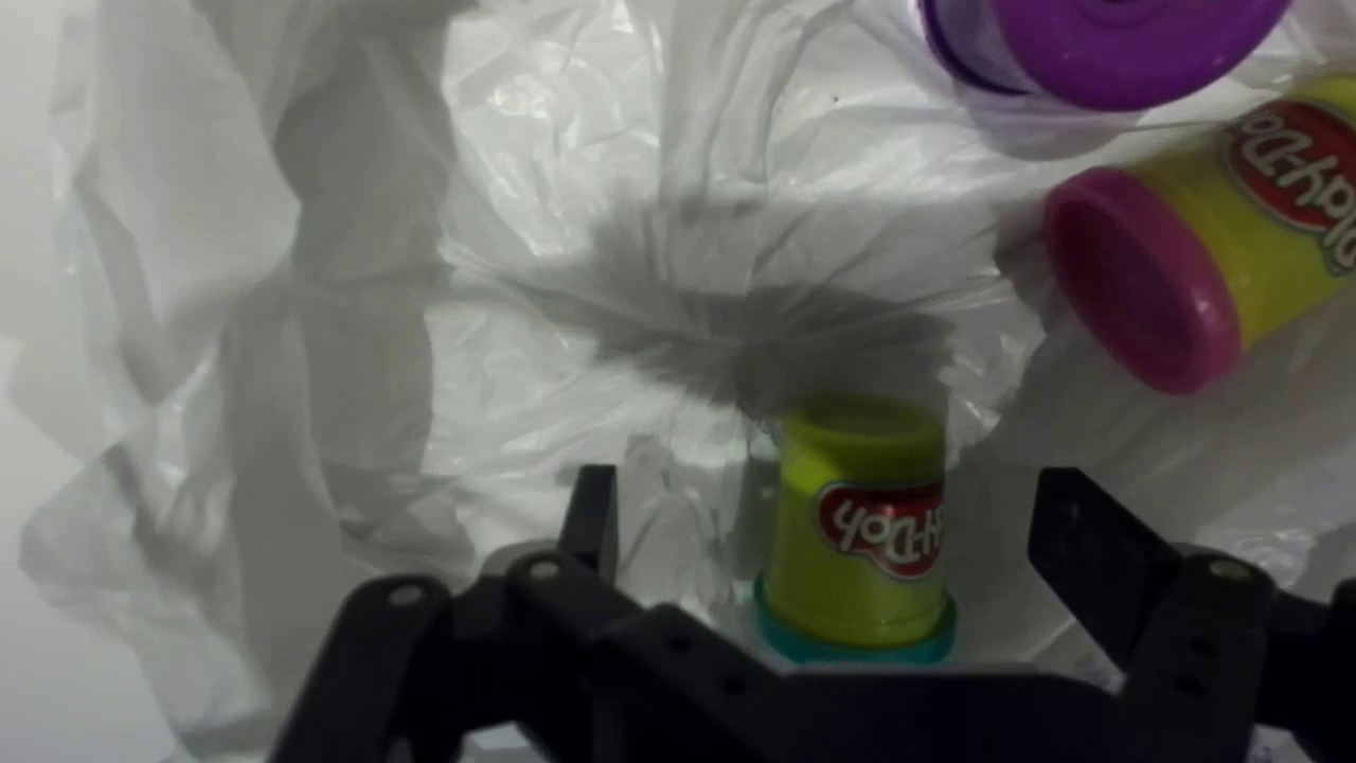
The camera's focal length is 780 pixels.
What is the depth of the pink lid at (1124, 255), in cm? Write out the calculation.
Actual size ≈ 4.6 cm
Edge pixels: (1072, 179), (1209, 379)
Apparent size = √((1209 − 1072)² + (379 − 179)²) = 242 px
Distance = focal length × actual size / apparent size = 780 × 4.6 / 242 = 14.8 cm
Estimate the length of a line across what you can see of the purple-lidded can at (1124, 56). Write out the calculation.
Actual size ≈ 5.6 cm
Edge pixels: (934, 56), (1247, 56)
Apparent size = 1247 − 934 = 313 px
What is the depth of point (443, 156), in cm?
18.4
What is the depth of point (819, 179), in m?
0.179
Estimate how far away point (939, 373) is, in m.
0.195
